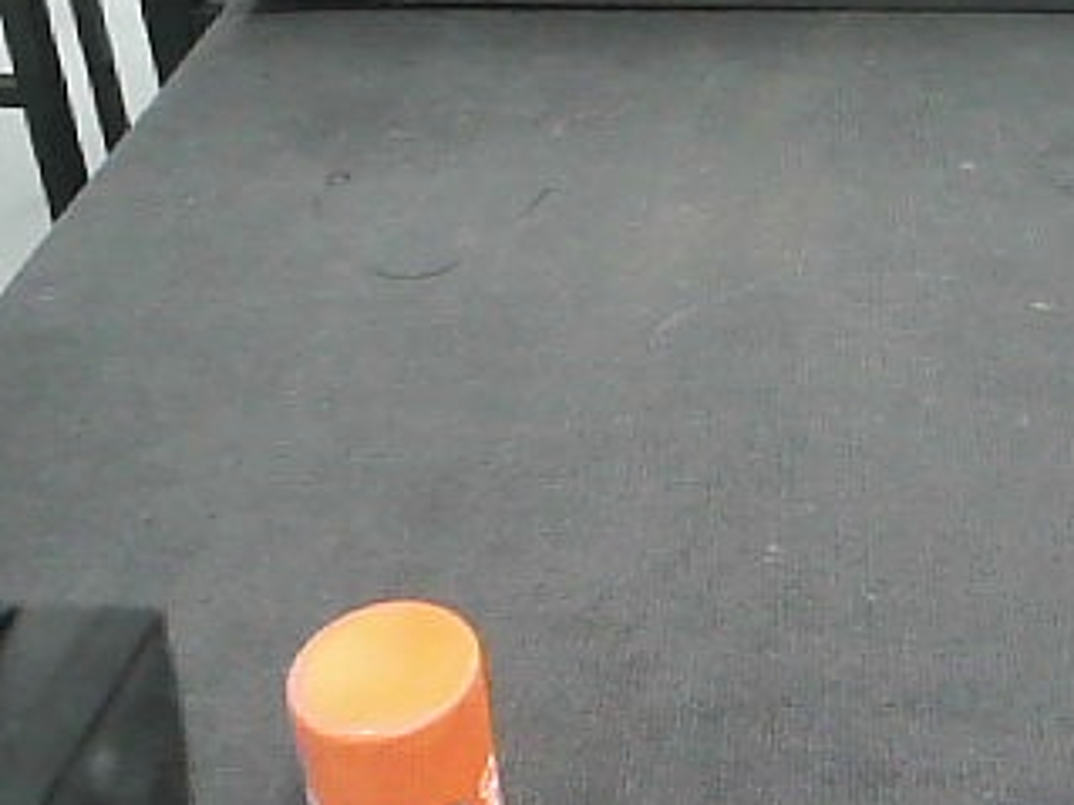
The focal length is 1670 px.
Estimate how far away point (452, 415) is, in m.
0.608
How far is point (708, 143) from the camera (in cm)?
78.1
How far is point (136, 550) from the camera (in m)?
0.552
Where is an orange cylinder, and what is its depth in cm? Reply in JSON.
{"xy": [388, 688], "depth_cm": 39.0}
